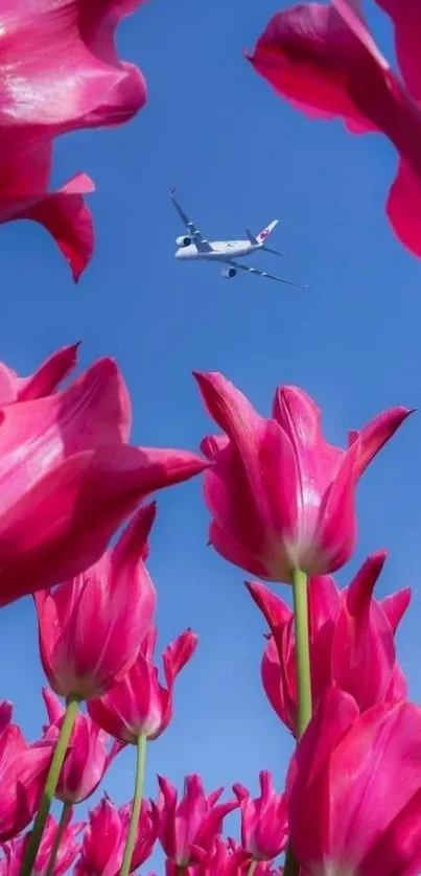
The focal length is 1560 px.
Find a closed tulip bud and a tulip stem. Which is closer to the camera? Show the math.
Closed tulip bud: pixel (99, 617), depth ~ 64.5 cm
Tulip stem: pixel (302, 650), depth ~ 54.3 cm
Compare the depths: 54.3 < 64.5
Closer to the camera: tulip stem
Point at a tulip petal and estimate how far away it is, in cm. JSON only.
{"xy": [64, 220], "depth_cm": 40.7}
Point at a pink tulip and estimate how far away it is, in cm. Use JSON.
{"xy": [283, 482], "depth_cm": 58.5}
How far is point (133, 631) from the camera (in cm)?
64.3
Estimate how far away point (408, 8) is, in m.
0.358
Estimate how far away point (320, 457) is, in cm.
60.6
